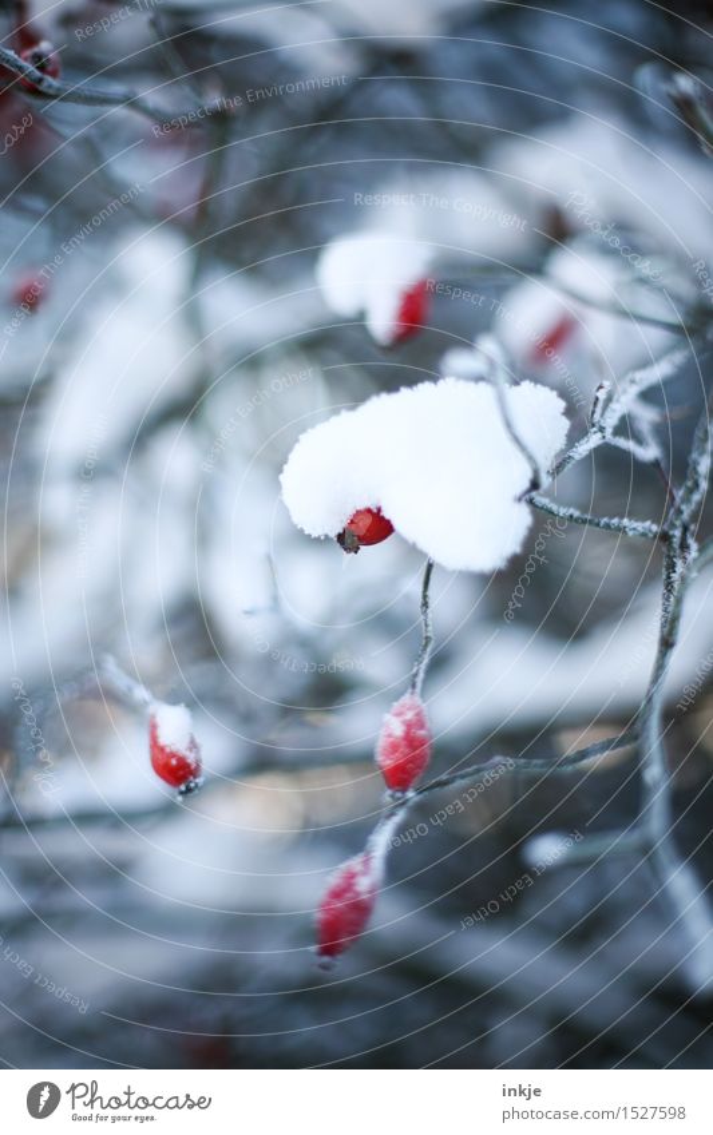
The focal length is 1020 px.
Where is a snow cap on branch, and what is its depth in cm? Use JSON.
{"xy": [428, 467], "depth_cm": 16.4}
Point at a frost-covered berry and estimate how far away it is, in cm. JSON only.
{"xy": [347, 905], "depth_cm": 18.7}
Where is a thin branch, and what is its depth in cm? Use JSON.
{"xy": [515, 766], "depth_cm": 18.5}
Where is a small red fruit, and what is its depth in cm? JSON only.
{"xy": [404, 743], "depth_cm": 17.0}
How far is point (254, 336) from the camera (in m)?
0.22
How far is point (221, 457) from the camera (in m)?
0.22
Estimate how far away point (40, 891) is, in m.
0.22
